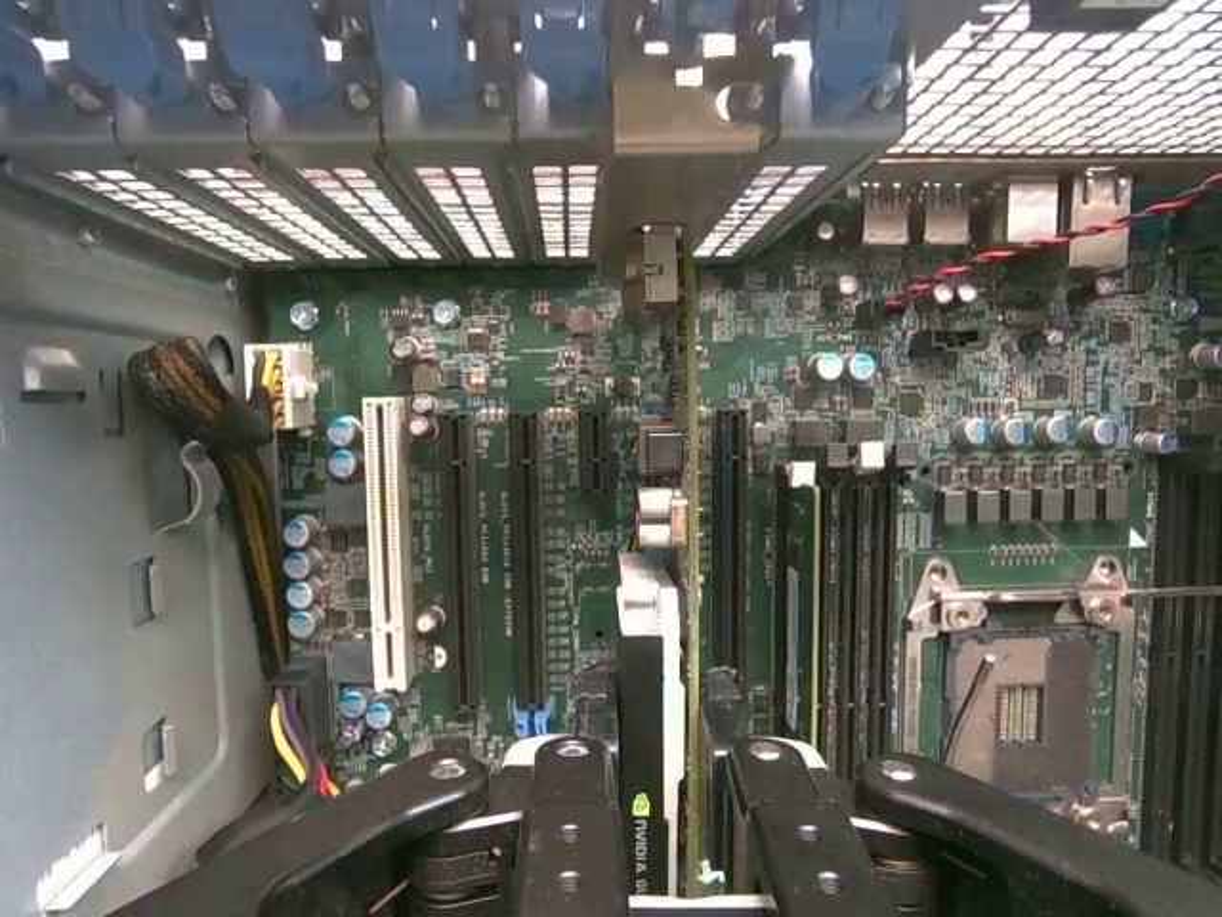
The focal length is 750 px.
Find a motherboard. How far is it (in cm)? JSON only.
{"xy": [518, 344], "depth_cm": 22.6}
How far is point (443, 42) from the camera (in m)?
0.103
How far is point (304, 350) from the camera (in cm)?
21.5
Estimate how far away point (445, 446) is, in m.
0.224
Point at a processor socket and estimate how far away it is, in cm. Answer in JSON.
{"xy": [1012, 698], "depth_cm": 24.0}
